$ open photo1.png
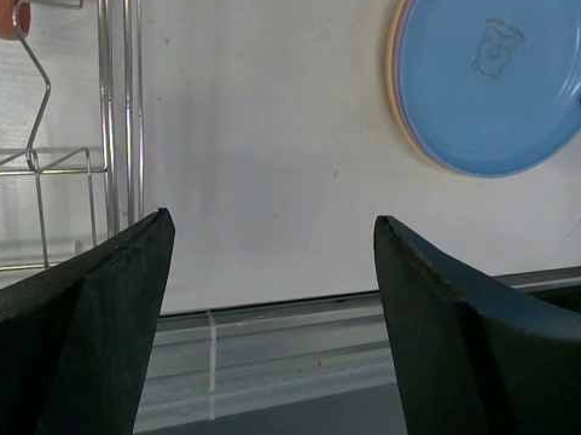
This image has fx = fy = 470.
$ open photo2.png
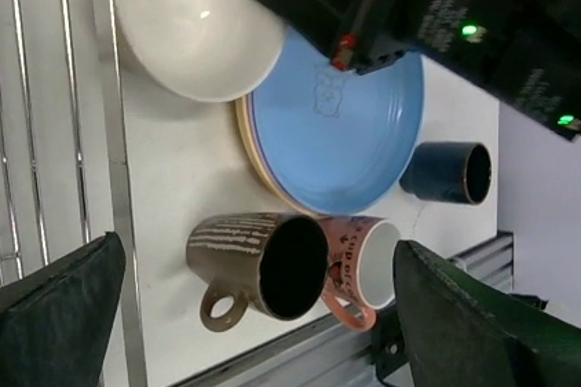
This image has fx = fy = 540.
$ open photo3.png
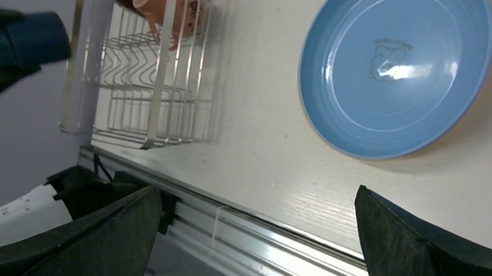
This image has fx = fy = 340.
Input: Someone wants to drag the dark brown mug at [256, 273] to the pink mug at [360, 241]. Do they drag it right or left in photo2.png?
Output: Right.
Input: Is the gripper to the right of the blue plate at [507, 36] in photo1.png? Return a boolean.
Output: False
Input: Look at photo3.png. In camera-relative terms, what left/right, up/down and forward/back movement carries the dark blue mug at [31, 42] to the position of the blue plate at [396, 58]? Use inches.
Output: Right 15.9 inches; down 1.4 inches; back 2.0 inches.
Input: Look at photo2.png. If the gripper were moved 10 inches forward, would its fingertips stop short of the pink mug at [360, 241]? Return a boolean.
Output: False
